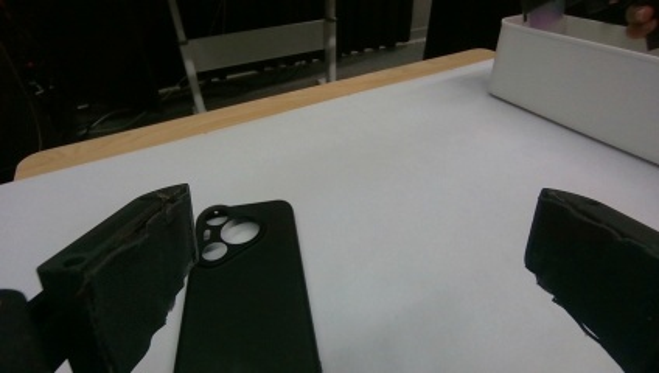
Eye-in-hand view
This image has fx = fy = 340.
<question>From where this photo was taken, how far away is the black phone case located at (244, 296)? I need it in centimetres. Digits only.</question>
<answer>21.3</answer>
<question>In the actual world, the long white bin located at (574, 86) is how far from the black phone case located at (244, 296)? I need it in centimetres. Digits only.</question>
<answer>40.0</answer>
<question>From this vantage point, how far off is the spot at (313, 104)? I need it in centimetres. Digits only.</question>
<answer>45.0</answer>
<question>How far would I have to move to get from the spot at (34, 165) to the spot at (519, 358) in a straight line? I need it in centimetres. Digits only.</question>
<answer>49.8</answer>
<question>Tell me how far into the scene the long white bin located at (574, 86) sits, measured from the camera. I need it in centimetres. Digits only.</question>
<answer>36.7</answer>
